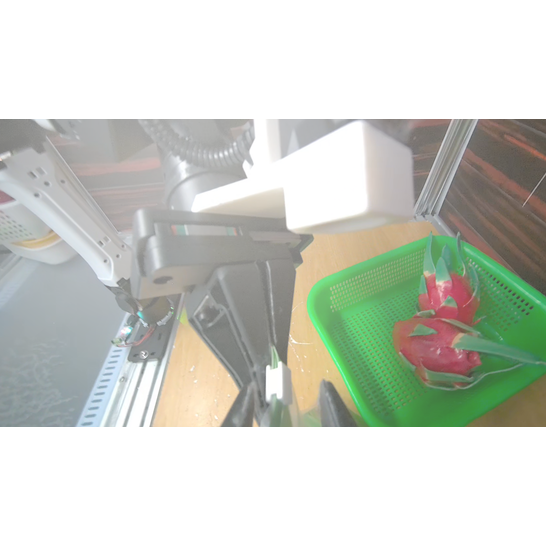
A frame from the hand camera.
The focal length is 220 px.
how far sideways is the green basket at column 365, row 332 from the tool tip Approximately 170 mm right.
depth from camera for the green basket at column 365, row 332 Maybe 453 mm.
